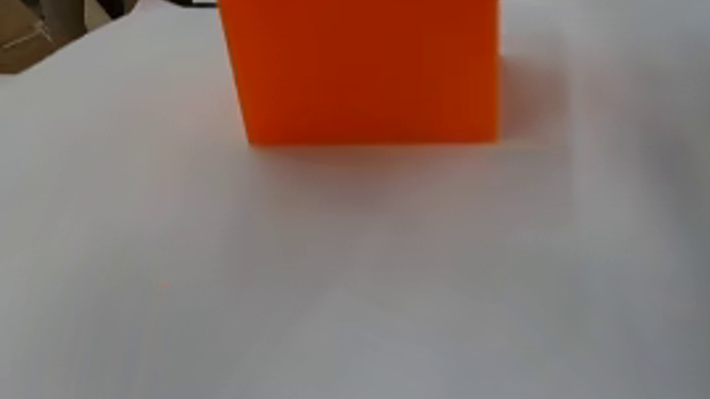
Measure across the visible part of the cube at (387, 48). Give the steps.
True span ≈ 5.3 cm
Endpoints: (228, 48), (500, 48)
Span in pixels = 500 - 228 = 272 px
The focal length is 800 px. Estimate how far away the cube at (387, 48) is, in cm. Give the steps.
Distance = focal length × true span / span in pixels = 800 × 5.3 / 272 = 15.6 cm
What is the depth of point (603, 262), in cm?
13.2
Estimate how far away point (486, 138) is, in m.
0.166
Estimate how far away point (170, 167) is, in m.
0.165
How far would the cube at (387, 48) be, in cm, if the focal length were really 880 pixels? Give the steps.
Distance = focal length × true span / span in pixels = 880 × 5.3 / 272 = 17.1 cm
